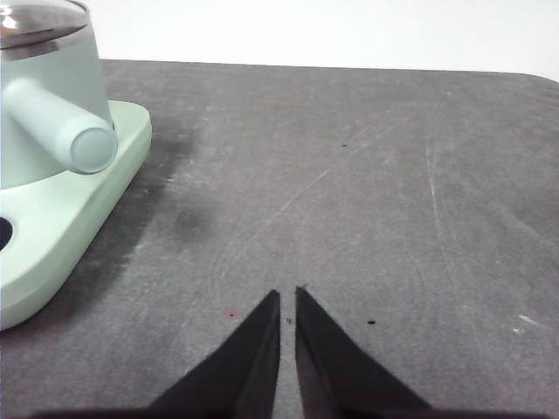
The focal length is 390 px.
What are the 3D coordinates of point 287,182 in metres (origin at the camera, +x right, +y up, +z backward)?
(0.001, 0.026, -0.383)

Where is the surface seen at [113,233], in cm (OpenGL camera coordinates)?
(-13.8, -2.0, -31.4)

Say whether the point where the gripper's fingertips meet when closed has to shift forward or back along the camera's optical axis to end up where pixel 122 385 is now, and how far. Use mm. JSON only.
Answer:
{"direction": "forward", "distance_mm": 91}

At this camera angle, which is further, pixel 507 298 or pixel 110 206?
pixel 110 206

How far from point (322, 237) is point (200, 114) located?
0.896 feet

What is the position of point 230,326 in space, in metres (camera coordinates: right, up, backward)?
(-0.035, -0.074, -0.247)

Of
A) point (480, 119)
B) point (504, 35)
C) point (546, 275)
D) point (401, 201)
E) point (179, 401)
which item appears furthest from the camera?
point (504, 35)

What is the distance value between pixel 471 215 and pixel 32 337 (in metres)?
0.342

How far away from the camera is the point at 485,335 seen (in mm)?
248

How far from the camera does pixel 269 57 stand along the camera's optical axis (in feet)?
2.203

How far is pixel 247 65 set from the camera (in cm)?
68.0

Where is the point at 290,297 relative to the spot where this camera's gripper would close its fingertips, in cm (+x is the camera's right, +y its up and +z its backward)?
(0.2, -3.1, -14.5)

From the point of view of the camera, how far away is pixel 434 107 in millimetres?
546

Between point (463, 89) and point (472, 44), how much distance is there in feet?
0.316

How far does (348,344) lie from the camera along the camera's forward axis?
87 millimetres

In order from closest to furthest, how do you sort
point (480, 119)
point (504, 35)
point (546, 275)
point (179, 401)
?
point (179, 401) < point (546, 275) < point (480, 119) < point (504, 35)

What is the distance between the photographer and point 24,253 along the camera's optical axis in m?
0.215

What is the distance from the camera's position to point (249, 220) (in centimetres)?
33.3

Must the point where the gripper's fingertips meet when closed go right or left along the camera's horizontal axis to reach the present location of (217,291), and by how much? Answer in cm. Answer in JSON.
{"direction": "left", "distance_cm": 4.9}

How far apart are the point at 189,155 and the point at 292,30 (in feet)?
1.137

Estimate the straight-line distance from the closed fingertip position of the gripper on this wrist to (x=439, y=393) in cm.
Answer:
14.4

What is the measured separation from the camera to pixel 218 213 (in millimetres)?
339

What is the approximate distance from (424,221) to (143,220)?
9.35 inches

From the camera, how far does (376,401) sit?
0.221ft

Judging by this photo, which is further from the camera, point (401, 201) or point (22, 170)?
point (401, 201)

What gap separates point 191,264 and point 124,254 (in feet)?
0.171

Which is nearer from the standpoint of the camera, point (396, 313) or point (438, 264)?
point (396, 313)
